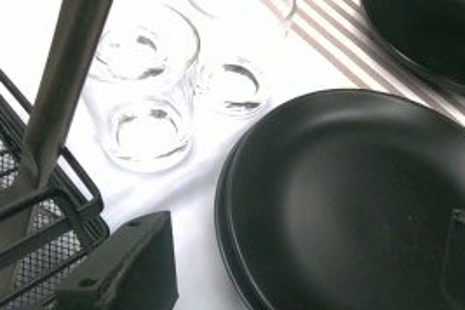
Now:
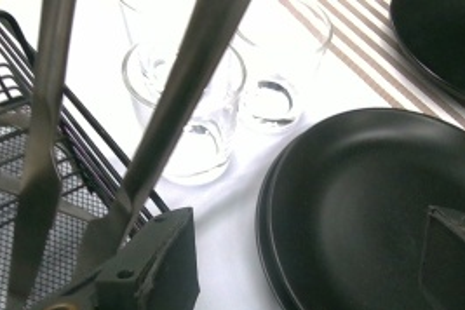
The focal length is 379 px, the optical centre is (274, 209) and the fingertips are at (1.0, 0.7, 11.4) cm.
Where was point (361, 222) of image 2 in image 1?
[330, 207]
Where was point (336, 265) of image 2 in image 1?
[304, 252]
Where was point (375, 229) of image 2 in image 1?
[345, 214]
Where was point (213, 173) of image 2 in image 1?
[171, 158]
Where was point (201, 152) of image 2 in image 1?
[159, 137]
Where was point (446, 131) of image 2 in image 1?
[418, 113]
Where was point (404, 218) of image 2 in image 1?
[377, 203]
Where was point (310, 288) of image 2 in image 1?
[275, 277]
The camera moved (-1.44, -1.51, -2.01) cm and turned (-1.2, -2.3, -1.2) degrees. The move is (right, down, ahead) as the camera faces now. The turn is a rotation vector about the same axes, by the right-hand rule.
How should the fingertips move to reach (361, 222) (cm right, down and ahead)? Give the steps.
Same point in image 1: (330, 207)
Lens distortion: small
With the camera's turn undone = (330, 207) rotated by (1.2, 2.3, 1.2) degrees = (346, 200)
Shift in y = 200 − 222 = -22 px
Pixels from centre = 200 − 209 = -9 px
Depth = (focal length × move down − pixels from centre × move ahead) ÷ shift = (379 × (-1.51) − (-9) × (-2.01)) ÷ (-22) = (-572.29 − 18.09) ÷ (-22) = -590.38 ÷ (-22) = 26.8 cm
Right of the camera = (x − centre x) × depth ÷ focal length = (361 − 274) × 26.8 ÷ 379 = 6.2 cm
Down from the camera = (y − centre y) × depth ÷ focal length = (222 − 209) × 26.8 ÷ 379 = 0.9 cm
Offset = (right, down, depth) − fingertips = (6.2, 0.9, 26.8) − (1.0, 0.7, 11.4) = (5.2, 0.2, 15.4) cm
Between the fingers? no
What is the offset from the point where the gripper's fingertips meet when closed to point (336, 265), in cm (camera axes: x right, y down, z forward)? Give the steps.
Same point in image 1: (304, 252)
Lens distortion: small
With the camera's turn undone = (304, 252) rotated by (1.2, 2.3, 1.2) degrees = (318, 245)
Shift in y = 245 − 265 = -20 px
Pixels from centre = 245 − 209 = 36 px
Depth = (focal length × move down − pixels from centre × move ahead) ÷ shift = (379 × (-1.51) − 36 × (-2.01)) ÷ (-20) = (-572.29 − (-72.36)) ÷ (-20) = -499.93 ÷ (-20) = 25.0 cm
Right of the camera = (x − centre x) × depth ÷ focal length = (336 − 274) × 25.0 ÷ 379 = 4.1 cm
Down from the camera = (y − centre y) × depth ÷ focal length = (265 − 209) × 25.0 ÷ 379 = 3.7 cm
Offset = (right, down, depth) − fingertips = (4.1, 3.7, 25.0) − (1.0, 0.7, 11.4) = (3.1, 3.0, 13.6) cm
Between the fingers? no
